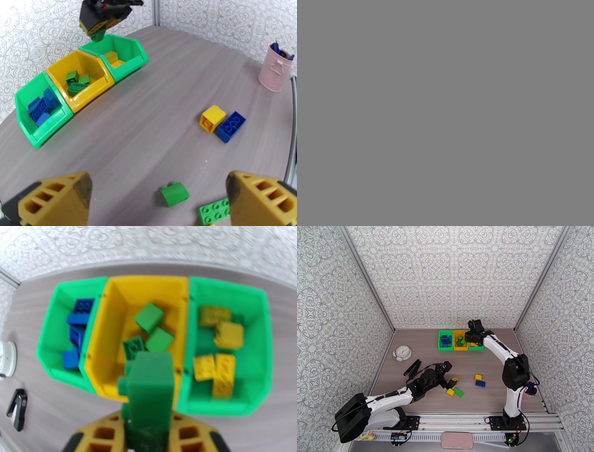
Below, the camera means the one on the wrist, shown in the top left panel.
Query: Lining up with the pink cup @ 273,71 — what's the left/right and up/down move for the gripper? [centimeters] Answer in JSON. Count right and down as positive.
Result: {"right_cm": 32.6, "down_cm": -2.7}
Query: How far does the hand have to reach forward to get level with the pink cup @ 273,71? [centimeters] Answer in JSON.
Result: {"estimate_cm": 27.0}
